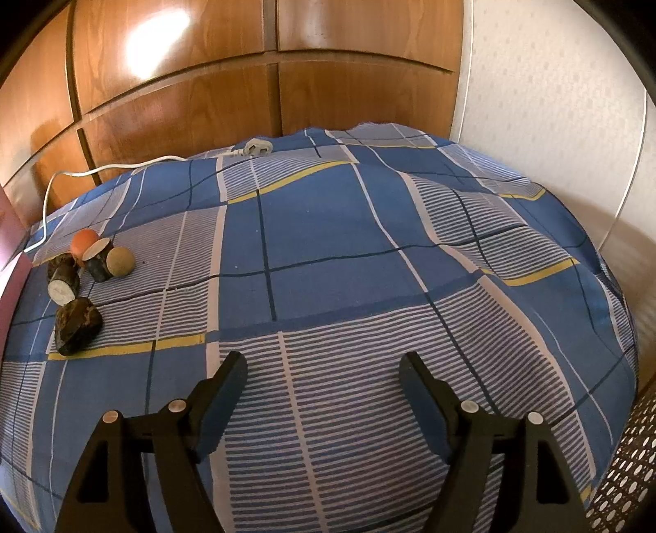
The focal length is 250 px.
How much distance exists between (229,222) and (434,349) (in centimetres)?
18.0

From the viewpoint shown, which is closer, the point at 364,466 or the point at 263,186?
the point at 364,466

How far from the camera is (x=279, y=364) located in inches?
4.57

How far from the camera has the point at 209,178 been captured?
235 millimetres

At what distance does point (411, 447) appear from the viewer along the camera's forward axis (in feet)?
0.284

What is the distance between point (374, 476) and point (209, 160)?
316 mm

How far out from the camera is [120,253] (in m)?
0.153

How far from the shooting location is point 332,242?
179 millimetres

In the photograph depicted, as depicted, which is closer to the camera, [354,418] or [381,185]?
[354,418]

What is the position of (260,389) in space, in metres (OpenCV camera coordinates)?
(-0.028, 0.048, 0.106)

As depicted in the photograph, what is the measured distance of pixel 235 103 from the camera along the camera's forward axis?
0.318m

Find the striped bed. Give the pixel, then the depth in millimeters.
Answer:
(328, 229), 189 millimeters

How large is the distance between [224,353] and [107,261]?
0.450 feet

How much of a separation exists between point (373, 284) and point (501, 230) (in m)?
0.124

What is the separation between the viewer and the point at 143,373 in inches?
4.22

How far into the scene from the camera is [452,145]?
333 millimetres

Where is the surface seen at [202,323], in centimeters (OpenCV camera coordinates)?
(-6.8, 2.1, 13.1)

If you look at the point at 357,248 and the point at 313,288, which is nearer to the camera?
the point at 313,288

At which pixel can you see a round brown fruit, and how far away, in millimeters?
[120,261], 152 millimeters
